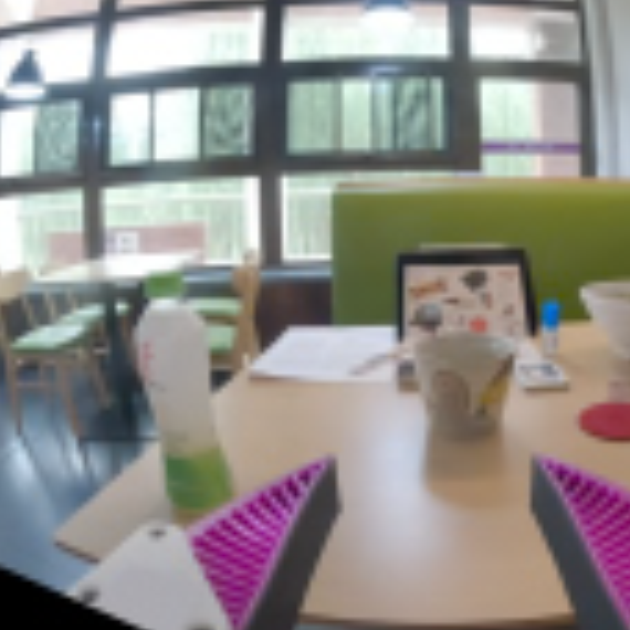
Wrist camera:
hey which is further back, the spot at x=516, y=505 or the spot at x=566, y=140 the spot at x=566, y=140
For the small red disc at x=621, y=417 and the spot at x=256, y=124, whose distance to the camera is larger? the spot at x=256, y=124
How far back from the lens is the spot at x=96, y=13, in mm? 2846 mm
